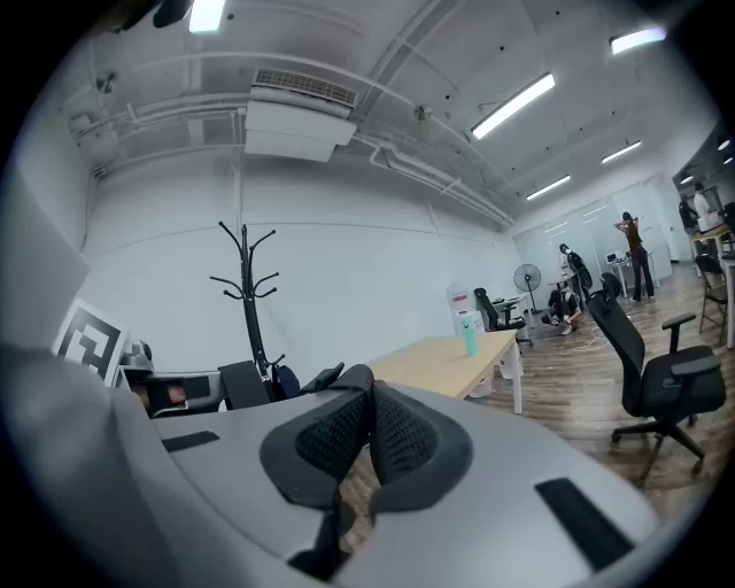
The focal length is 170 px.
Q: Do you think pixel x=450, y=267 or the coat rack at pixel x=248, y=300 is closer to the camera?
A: the coat rack at pixel x=248, y=300
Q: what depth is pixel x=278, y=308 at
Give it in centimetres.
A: approx. 140.8 centimetres
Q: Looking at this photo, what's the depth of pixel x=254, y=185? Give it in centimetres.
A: approx. 158.1 centimetres
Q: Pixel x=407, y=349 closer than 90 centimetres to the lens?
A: no
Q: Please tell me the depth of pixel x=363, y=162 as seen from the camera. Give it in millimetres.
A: approx. 2526 millimetres
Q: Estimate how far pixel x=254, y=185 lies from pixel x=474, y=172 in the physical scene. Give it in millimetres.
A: approx. 4678 millimetres
